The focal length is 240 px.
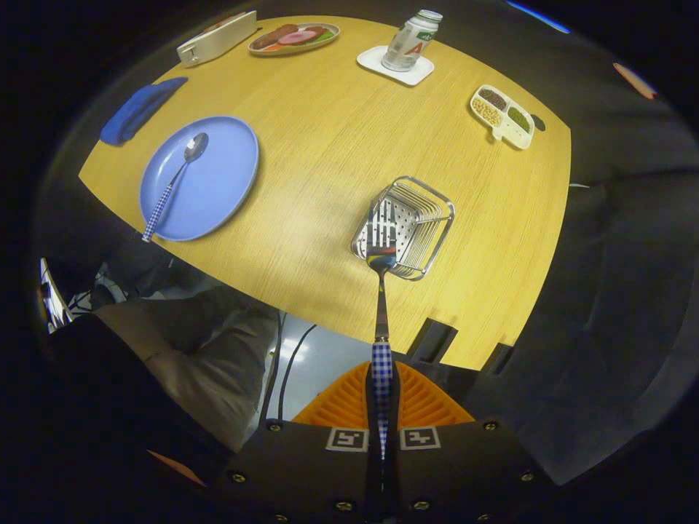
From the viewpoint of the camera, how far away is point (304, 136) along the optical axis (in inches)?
11.39

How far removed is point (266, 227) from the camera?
0.295 meters

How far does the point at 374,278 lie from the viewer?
317mm

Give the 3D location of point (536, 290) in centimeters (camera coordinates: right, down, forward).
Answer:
(35.3, 5.9, 34.9)

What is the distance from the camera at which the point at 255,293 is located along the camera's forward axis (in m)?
0.301

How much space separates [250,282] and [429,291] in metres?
0.250

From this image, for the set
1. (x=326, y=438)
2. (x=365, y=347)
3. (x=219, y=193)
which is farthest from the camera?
(x=365, y=347)

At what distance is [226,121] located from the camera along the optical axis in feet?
0.822

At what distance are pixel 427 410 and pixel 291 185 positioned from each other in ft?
1.002

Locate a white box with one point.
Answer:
(215, 38)

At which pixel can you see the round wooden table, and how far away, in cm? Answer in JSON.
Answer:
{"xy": [328, 145], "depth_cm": 29.4}

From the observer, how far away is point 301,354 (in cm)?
100.4

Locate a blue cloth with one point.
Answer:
(138, 110)

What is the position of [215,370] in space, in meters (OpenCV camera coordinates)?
(-0.279, 0.237, 0.375)

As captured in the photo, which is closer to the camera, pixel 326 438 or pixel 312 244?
pixel 326 438

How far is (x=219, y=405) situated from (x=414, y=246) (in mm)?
439

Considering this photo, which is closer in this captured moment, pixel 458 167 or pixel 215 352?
pixel 458 167

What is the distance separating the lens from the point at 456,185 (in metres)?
0.319

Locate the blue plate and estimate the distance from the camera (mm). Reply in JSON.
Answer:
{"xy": [212, 181], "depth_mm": 275}

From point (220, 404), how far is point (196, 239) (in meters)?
0.313

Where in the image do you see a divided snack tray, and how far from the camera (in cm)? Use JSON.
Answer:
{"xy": [502, 116], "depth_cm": 30.1}

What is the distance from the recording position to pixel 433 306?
0.329 meters

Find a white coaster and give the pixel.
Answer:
(376, 63)
